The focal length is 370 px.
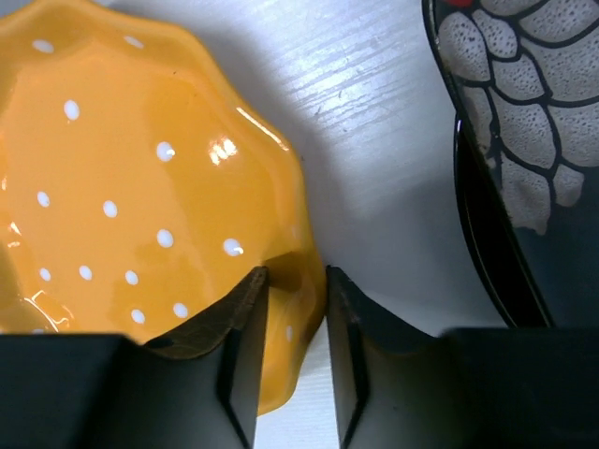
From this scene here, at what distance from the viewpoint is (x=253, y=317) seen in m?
0.101

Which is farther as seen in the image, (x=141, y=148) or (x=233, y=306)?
(x=141, y=148)

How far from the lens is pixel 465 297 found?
0.449 feet

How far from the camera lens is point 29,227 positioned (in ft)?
0.596

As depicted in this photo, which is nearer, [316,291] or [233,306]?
[233,306]

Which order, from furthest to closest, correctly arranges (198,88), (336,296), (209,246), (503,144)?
(209,246) > (198,88) > (336,296) > (503,144)

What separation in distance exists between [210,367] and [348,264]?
9.6 cm

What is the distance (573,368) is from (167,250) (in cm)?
15.2

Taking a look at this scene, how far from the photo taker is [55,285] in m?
0.189

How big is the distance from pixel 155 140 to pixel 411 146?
0.097 meters

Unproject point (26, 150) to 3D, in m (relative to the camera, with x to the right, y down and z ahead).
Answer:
(-0.123, -0.033, 0.167)

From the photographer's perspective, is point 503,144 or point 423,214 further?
point 423,214

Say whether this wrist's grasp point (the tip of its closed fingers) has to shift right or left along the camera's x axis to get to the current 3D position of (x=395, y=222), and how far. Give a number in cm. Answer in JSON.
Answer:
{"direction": "right", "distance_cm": 3.7}

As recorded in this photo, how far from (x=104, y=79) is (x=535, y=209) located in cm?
15.5

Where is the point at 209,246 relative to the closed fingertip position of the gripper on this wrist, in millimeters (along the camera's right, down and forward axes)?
(-36, -11, 5)

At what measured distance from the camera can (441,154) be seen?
124 mm

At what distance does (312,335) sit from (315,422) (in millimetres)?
65

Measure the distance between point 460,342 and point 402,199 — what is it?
10.4 centimetres

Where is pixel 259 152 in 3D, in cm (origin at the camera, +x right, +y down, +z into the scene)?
(-1.3, -2.6, 13.4)

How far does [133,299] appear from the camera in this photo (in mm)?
175

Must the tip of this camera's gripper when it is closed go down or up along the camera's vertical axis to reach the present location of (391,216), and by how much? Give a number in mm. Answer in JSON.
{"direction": "up", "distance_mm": 23}

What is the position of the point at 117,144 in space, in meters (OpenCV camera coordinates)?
(-0.074, -0.032, 0.151)

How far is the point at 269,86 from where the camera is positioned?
13.4 cm

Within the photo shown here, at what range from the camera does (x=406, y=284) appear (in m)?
0.142

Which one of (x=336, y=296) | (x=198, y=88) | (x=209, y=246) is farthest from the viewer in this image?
(x=209, y=246)

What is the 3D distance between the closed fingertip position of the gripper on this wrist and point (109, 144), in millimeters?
95

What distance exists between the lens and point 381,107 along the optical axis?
12.5cm
